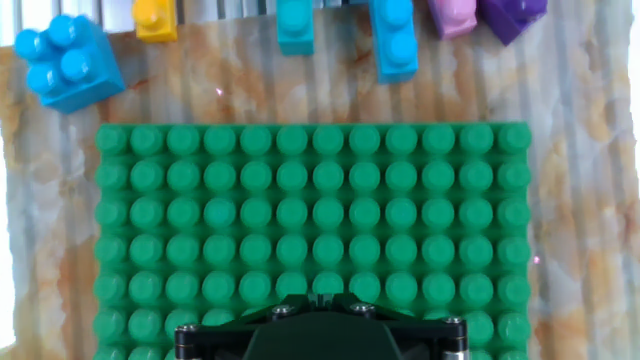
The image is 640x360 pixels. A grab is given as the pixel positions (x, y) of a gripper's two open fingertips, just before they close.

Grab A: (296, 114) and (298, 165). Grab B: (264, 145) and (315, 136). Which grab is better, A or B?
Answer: A

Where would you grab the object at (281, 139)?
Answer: [[289, 99], [294, 180]]

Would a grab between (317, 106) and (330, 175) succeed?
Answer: Yes

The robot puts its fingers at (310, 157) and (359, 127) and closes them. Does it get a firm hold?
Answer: No

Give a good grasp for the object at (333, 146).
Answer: [[329, 117], [330, 162]]

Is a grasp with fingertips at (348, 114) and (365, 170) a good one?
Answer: Yes

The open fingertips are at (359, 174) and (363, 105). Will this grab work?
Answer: Yes

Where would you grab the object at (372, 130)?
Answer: [[359, 101], [377, 176]]

